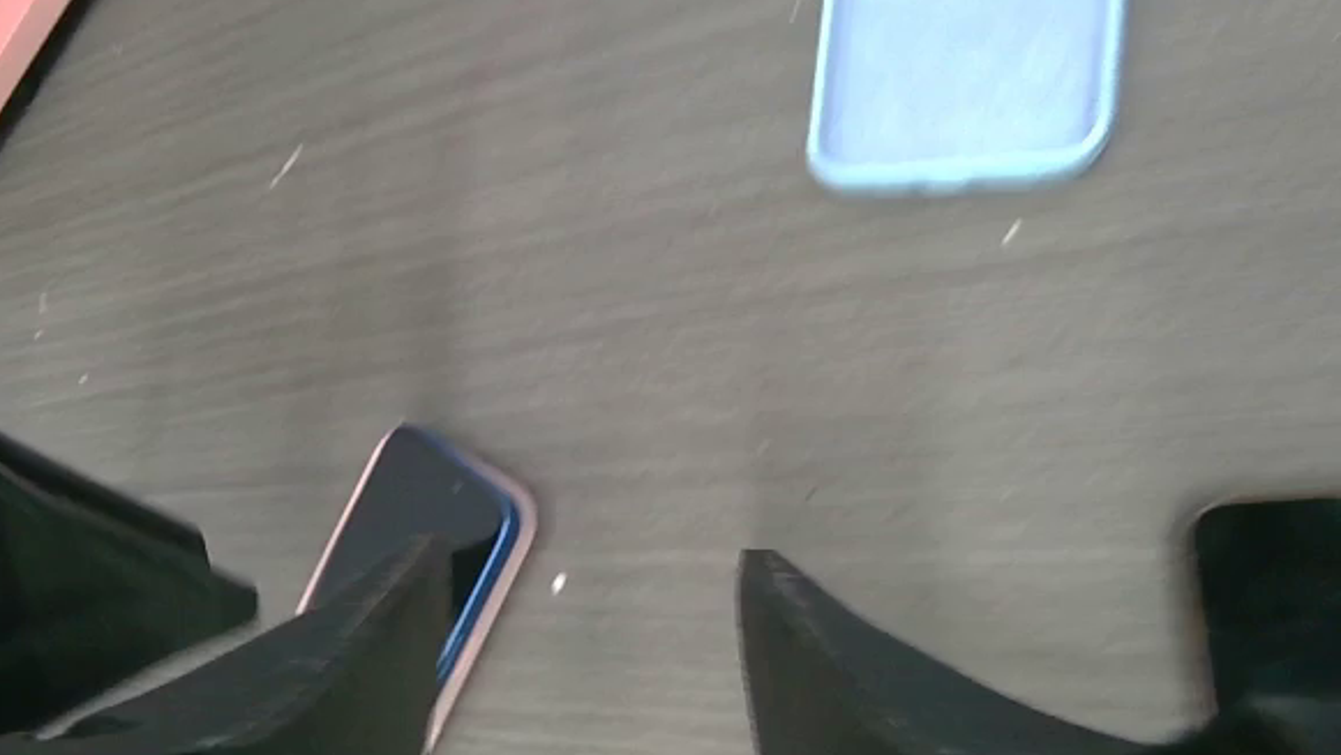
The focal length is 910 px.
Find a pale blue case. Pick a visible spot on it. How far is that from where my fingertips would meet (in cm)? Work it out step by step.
Where the fingertips would meet: pixel (588, 575), depth ≈ 14.9 cm
Pale blue case: pixel (968, 40), depth ≈ 26.0 cm
Forward = object depth - fingertip depth = 26.0 - 14.9 = 11.1 cm
Right of the fingertips ≈ 10.8 cm
Down from the fingertips ≈ -14.1 cm
Distance = √(forward² + right² + down²) = √(11.1² + 10.8² + (-14.1)²) = 20.9 cm
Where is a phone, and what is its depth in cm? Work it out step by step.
Pixel: (1265, 557)
Edge pixels: (1264, 501), (1272, 688)
Apparent span = √((1272 - 1264)² + (688 - 501)²) = 187 px
True span ≈ 4.1 cm
Depth = focal length · true span / apparent span = 910 · 4.1 / 187 = 20.0 cm
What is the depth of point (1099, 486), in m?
0.227
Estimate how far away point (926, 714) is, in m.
0.080
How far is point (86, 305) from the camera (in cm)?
46.1
